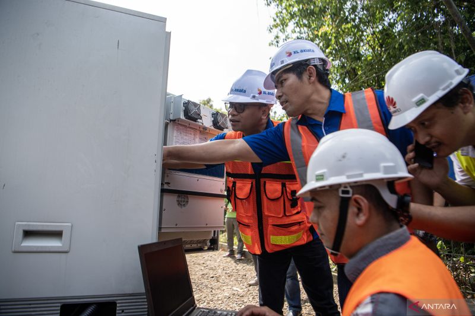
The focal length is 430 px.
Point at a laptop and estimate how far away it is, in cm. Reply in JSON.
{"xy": [170, 281], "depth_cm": 136.1}
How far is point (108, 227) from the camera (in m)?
1.280
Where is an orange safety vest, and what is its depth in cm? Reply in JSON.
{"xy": [350, 120], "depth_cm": 152.2}
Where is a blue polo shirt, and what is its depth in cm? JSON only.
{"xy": [329, 124], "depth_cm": 156.1}
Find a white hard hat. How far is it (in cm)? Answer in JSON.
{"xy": [355, 162], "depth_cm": 101.0}
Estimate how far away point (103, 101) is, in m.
1.327
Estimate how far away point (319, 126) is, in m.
1.585
